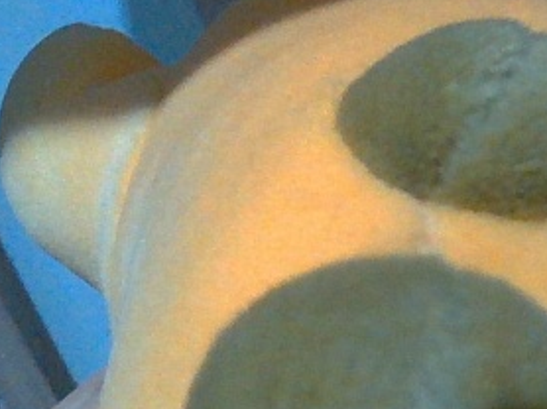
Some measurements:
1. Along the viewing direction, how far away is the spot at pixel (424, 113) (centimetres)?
Roughly 6.2cm.
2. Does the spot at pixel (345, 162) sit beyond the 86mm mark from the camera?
Nope.
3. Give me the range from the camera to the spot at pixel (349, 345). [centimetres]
Roughly 5.5cm.
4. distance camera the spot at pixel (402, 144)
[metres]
The depth is 0.062m.
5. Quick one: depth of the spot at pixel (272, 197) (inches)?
About 2.6in.
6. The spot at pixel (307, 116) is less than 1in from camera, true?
Nope.
